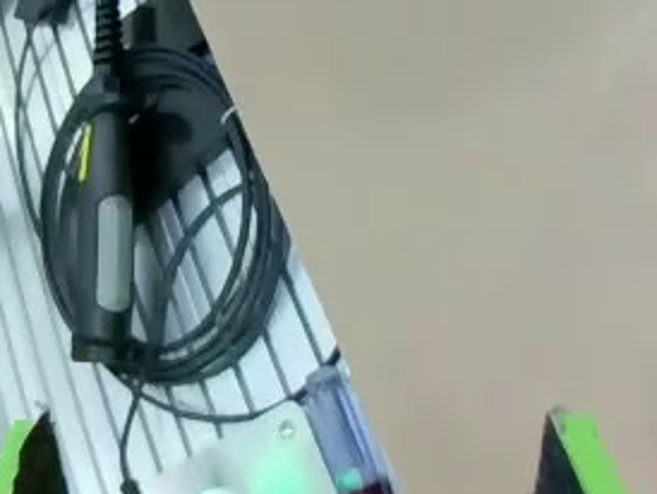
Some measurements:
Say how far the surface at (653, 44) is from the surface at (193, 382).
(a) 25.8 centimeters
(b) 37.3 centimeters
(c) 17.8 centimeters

b

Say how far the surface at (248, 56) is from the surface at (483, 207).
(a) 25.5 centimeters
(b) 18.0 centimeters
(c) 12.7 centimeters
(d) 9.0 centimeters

c

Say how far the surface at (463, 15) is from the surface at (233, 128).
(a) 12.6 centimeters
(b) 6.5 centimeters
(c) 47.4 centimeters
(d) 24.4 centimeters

d

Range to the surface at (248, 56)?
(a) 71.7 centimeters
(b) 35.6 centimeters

b

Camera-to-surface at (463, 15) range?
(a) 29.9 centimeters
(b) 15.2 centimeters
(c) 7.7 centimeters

a

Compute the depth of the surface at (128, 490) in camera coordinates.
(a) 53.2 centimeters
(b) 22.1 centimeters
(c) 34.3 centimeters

a

